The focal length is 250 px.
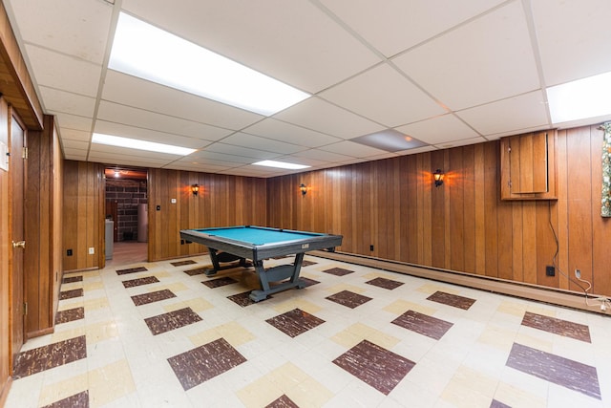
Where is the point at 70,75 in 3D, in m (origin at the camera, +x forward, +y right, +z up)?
(1.88, -1.80, 0.98)

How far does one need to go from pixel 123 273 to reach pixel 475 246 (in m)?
6.64

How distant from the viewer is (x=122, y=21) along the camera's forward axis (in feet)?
4.55

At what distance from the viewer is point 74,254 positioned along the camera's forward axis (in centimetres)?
514

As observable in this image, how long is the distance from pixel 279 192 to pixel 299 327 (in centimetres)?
571

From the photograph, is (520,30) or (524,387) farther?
(524,387)

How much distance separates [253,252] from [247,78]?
6.35 ft

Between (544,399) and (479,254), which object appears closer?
(544,399)

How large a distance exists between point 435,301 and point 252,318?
253 centimetres

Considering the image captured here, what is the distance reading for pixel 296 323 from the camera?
9.36 ft

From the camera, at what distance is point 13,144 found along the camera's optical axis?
2018 mm

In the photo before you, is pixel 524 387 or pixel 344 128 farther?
pixel 344 128

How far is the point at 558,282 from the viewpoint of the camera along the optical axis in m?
3.44

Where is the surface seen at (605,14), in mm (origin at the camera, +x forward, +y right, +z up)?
(1346, 1641, 1033)

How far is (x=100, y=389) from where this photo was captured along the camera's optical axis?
6.02ft

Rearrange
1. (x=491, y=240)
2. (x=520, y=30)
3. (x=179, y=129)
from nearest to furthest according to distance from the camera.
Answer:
1. (x=520, y=30)
2. (x=179, y=129)
3. (x=491, y=240)

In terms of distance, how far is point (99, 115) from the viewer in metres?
2.70

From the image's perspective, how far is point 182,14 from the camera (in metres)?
1.33

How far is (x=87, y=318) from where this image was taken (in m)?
2.97

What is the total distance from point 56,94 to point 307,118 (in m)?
2.35

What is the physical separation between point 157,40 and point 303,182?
19.2 feet

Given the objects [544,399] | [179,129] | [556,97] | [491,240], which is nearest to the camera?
[544,399]

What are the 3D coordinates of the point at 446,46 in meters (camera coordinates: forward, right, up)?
(1.61, 0.92, 1.03)
